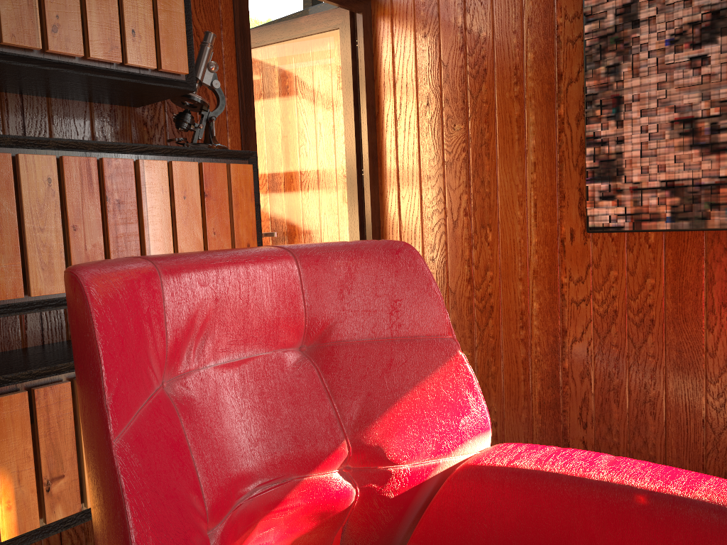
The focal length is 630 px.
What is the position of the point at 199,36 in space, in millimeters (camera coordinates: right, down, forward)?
(-539, -773, 2063)

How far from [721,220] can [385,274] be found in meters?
1.37

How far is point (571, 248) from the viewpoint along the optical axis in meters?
2.24

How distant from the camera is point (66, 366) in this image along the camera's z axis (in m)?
1.46

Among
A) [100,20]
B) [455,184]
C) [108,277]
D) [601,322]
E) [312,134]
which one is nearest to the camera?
[108,277]

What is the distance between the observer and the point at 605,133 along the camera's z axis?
206cm

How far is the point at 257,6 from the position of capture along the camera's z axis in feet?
81.9

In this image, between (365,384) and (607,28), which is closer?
(365,384)

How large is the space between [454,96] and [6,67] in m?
1.61

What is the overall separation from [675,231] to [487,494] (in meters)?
1.47

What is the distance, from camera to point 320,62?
2.82m

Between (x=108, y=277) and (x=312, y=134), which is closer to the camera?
(x=108, y=277)

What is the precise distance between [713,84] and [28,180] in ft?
6.11

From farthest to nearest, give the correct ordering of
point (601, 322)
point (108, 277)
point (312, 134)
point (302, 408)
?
point (312, 134), point (601, 322), point (302, 408), point (108, 277)

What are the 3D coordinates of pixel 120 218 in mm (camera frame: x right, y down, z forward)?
(-591, -130, 1531)

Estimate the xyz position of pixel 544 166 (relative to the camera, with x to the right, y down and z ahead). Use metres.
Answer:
(0.65, -0.38, 2.27)

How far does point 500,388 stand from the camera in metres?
2.47

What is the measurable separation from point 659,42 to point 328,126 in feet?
4.58

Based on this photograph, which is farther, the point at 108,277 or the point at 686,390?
the point at 686,390

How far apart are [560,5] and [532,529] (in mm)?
1903

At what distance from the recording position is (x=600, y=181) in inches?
81.9

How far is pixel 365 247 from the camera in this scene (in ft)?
3.25

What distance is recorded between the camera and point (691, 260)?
1990mm
